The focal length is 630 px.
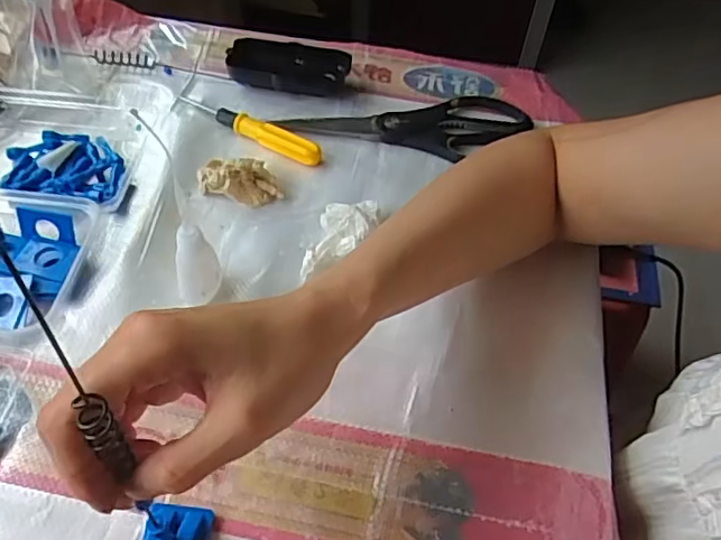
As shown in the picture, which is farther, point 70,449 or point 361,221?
point 361,221

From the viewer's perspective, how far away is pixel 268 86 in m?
0.562

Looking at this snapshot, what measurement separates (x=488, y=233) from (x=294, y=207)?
16.7cm

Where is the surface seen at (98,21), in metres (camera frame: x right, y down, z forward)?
(-0.264, -0.250, 0.621)

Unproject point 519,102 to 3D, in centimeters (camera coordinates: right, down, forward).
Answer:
(14.8, -15.7, 59.1)

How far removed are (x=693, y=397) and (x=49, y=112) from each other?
1.672ft

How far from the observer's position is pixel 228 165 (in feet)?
1.547

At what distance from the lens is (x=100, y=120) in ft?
1.699

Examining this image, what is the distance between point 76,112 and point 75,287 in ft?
0.560

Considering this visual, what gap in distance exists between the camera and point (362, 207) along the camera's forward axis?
1.497 feet

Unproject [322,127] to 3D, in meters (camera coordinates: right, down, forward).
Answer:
(-0.033, -0.123, 0.539)

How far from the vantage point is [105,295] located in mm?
422

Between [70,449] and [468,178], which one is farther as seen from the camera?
[468,178]

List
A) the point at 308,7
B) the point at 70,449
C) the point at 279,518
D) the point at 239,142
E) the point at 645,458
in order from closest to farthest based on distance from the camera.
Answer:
the point at 70,449 → the point at 279,518 → the point at 645,458 → the point at 239,142 → the point at 308,7

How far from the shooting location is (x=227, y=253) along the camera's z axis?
1.476ft

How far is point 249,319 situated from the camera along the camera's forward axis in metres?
0.258

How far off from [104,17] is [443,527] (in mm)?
574

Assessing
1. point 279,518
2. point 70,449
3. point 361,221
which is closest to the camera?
point 70,449

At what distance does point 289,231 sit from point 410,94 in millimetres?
206

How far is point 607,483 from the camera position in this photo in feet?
1.187

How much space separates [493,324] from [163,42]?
1.387ft

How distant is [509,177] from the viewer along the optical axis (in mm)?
398
